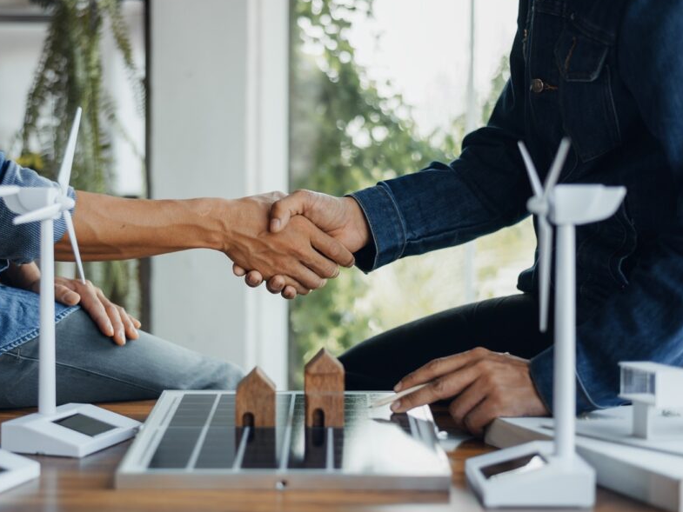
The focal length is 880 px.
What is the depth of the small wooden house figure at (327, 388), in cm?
121.4
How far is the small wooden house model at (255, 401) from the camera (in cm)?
119.9
